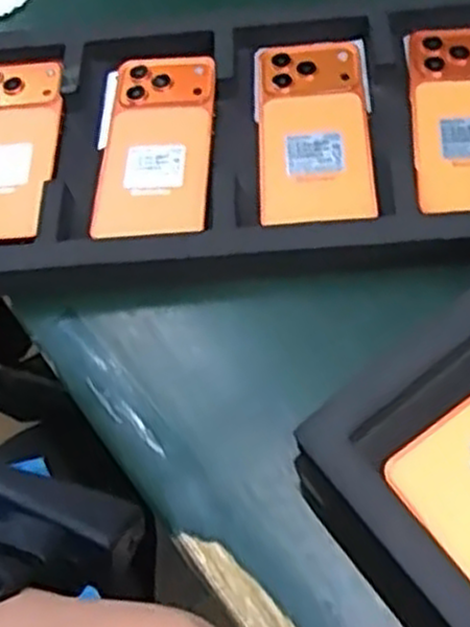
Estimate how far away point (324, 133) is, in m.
0.545
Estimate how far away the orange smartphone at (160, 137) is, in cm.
55.5
